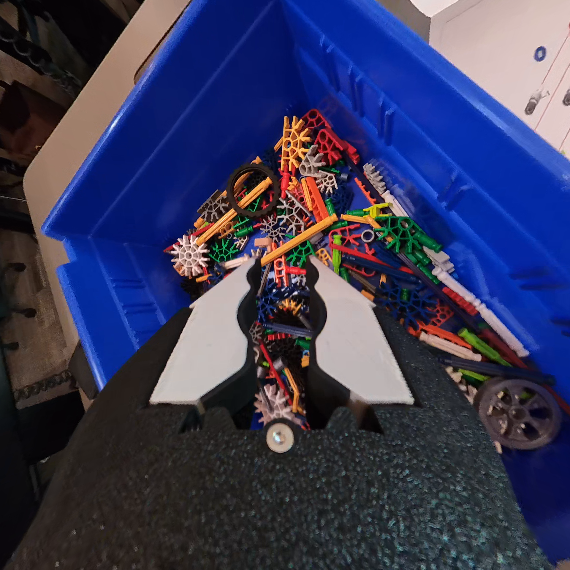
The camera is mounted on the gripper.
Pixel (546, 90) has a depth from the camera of 13.3 centimeters.
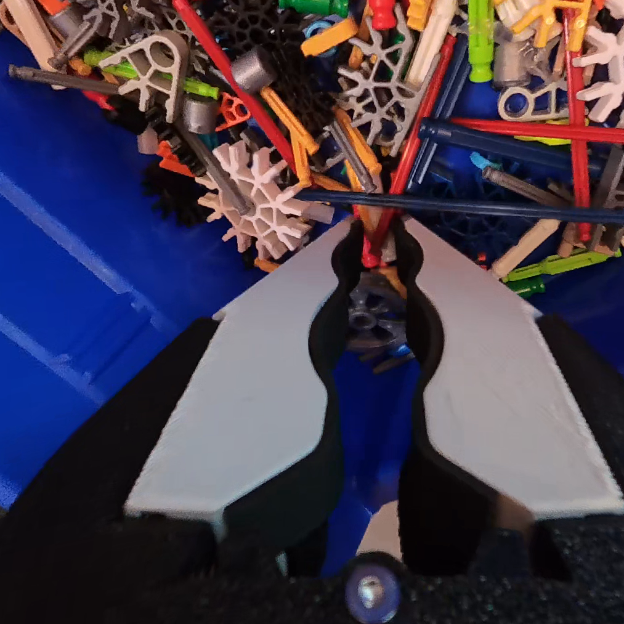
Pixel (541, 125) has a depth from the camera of 11.7 centimeters.
